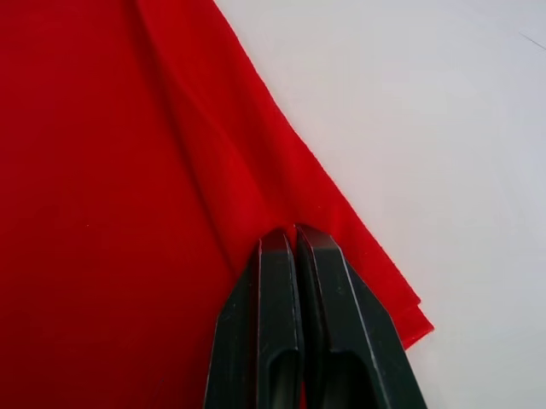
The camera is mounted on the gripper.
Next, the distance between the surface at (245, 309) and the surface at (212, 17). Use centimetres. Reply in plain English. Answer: Roughly 12.1 cm.
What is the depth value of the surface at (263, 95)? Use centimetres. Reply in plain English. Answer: Looks like 11.9 cm.
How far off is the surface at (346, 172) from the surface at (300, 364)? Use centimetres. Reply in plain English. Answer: I get 7.2 cm.
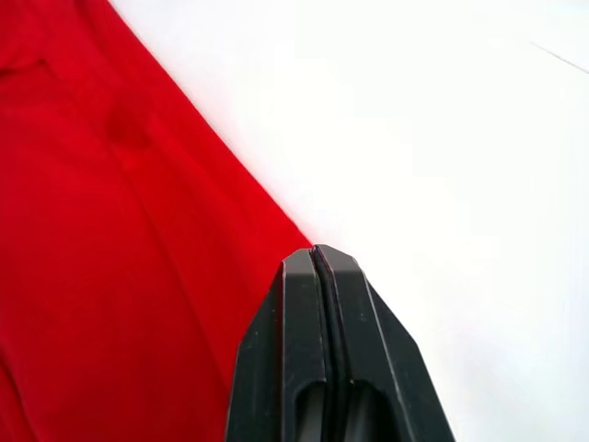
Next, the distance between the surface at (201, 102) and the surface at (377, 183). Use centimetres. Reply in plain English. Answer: Roughly 12.7 cm.
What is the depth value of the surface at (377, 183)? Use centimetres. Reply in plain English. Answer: Looks like 20.1 cm.
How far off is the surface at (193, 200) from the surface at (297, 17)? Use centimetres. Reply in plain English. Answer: I get 17.4 cm.
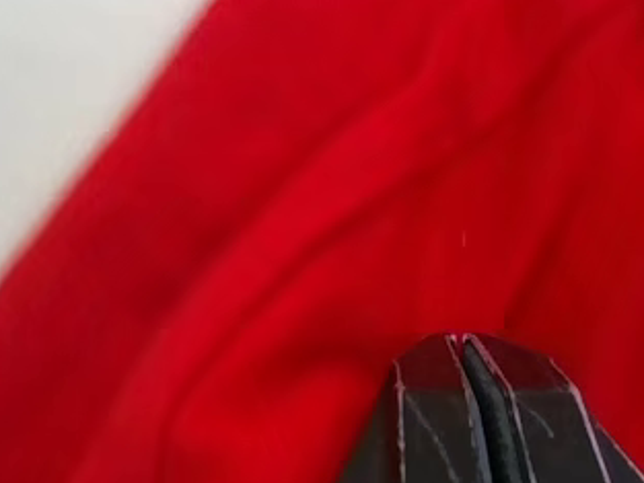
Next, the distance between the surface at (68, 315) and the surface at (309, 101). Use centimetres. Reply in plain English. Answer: Roughly 3.6 cm.
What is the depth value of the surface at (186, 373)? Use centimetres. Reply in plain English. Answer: Looks like 8.4 cm.
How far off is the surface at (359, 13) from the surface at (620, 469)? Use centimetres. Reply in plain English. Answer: I get 6.0 cm.
